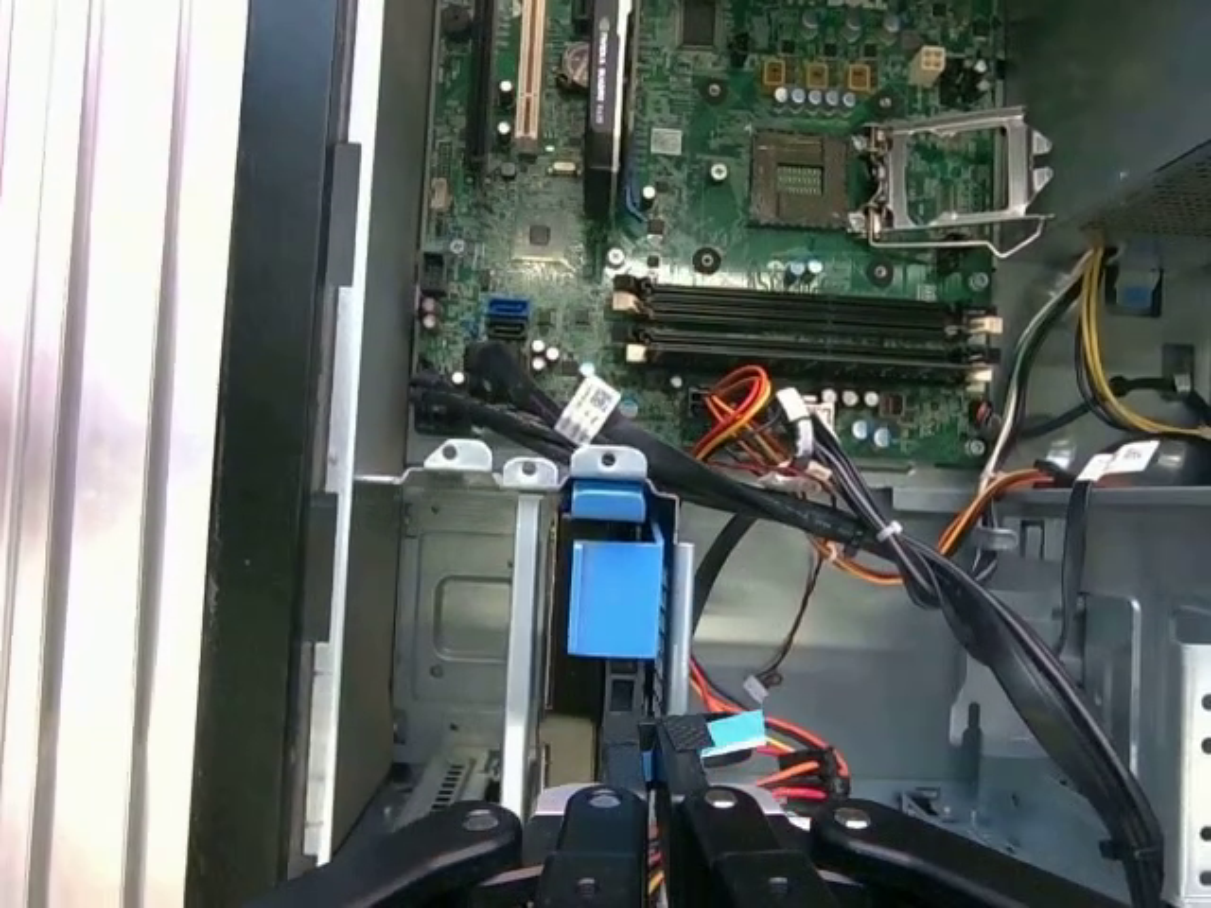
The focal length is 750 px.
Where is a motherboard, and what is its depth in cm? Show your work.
Location: (657, 171)
Edge pixels: (424, 221), (959, 233)
Size in the image = sqrt((959 - 424)**2 + (233 - 221)**2) = 535 px
True size ~ 22.4 cm
Distance from the camera = focal length * true size / size in the image = 750 * 22.4 / 535 = 31.4 cm
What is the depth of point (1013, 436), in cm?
31.3
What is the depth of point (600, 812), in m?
0.110
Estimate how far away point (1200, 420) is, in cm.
33.0
